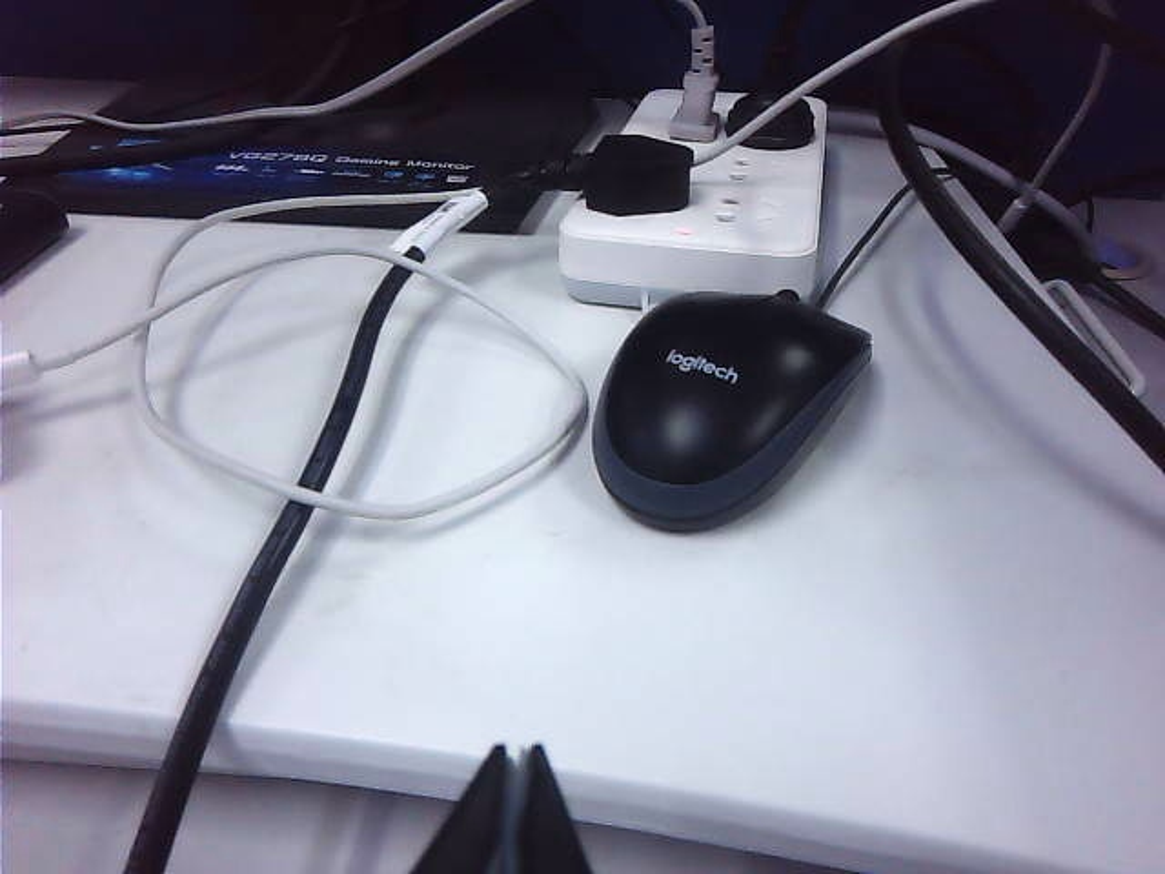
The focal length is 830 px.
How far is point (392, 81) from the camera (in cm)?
41.4
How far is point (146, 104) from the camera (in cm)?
44.7
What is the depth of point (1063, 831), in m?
0.15
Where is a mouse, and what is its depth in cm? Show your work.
Pixel: (725, 383)
Edge pixels: (624, 340), (798, 456)
Size in pixels = sqrt((798 - 624)**2 + (456 - 340)**2) = 209 px
Physical size ~ 5.8 cm
Distance = focal length * physical size / size in pixels = 830 * 5.8 / 209 = 23.0 cm
